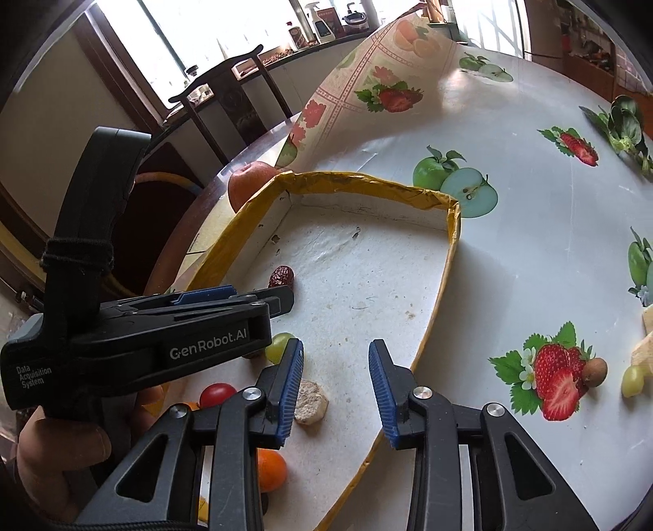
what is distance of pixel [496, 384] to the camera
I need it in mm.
approximately 131 millimetres

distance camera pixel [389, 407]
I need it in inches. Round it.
approximately 3 inches

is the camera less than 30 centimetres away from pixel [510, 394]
yes

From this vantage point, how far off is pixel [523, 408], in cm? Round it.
approximately 12 centimetres

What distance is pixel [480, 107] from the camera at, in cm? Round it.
approximately 22 centimetres

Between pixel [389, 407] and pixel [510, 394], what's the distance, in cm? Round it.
approximately 11 centimetres

